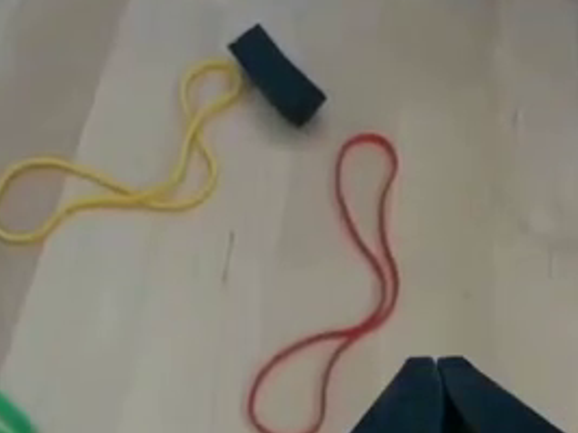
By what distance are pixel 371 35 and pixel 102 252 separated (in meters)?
0.175

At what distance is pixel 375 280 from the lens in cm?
29.4

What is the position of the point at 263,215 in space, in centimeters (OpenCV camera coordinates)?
(-1.0, 0.0, 30.6)

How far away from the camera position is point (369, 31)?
36.5cm

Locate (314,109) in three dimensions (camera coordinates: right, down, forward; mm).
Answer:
(13, -48, 319)

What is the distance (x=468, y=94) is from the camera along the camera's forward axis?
0.349 m

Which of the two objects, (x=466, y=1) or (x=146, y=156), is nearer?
(x=146, y=156)

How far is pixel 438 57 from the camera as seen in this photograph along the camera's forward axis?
360 mm

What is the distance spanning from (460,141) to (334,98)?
64 mm

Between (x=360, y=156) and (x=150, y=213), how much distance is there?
9.8 centimetres

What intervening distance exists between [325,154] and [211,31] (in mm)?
89

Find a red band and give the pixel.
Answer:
(371, 327)

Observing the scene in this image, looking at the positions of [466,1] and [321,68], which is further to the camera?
[466,1]

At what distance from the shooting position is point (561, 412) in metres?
0.269

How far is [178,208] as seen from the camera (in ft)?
0.999

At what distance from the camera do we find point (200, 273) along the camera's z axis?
0.290 metres

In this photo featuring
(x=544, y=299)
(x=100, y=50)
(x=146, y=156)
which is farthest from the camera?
(x=100, y=50)

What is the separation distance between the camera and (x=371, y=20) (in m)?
0.369
